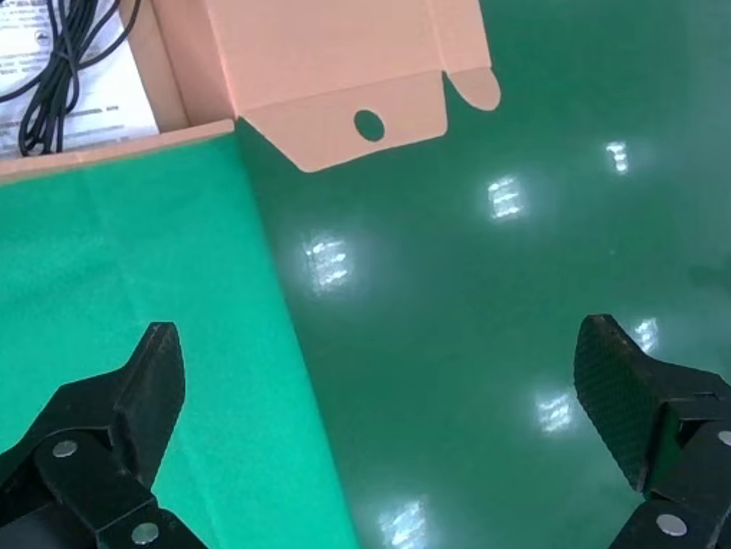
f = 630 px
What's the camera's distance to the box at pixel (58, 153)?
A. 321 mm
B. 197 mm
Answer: A
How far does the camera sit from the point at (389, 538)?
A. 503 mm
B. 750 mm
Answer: A
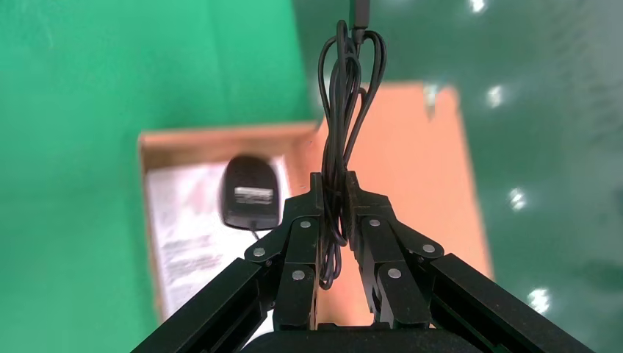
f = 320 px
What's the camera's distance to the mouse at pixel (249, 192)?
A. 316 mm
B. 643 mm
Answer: A
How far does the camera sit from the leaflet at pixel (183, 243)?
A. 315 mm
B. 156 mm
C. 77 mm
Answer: A
